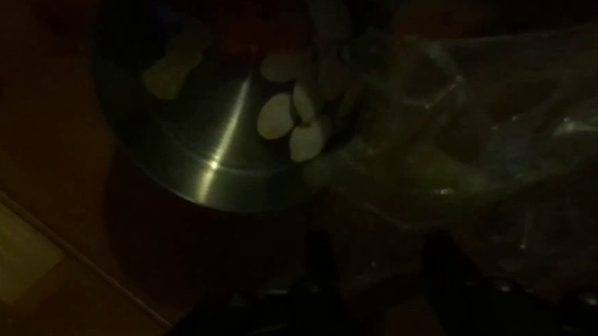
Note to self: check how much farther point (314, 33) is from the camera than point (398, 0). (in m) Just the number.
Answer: 0.034
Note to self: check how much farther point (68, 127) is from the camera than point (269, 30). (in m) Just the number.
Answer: 0.028
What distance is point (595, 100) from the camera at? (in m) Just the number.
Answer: 0.171
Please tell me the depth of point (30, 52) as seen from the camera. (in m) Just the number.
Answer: 0.197
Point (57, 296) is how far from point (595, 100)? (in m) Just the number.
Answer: 0.209
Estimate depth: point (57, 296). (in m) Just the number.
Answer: 0.198
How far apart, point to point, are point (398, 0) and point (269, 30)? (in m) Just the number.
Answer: 0.051
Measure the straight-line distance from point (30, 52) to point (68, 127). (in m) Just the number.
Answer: 0.031
